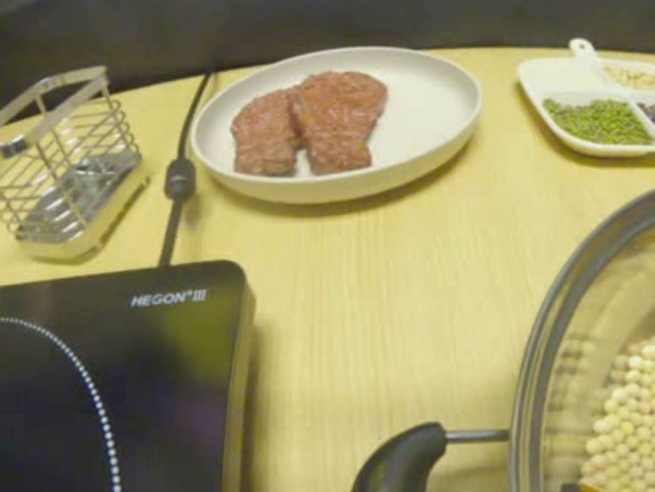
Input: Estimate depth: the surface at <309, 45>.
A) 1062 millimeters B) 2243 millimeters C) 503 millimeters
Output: C
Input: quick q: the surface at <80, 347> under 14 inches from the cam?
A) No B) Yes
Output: B
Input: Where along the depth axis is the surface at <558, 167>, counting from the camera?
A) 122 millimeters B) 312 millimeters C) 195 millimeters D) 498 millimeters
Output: B
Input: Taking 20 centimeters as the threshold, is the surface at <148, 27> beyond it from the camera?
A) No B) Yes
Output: B
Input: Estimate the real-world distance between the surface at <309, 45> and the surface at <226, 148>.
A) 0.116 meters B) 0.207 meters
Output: B
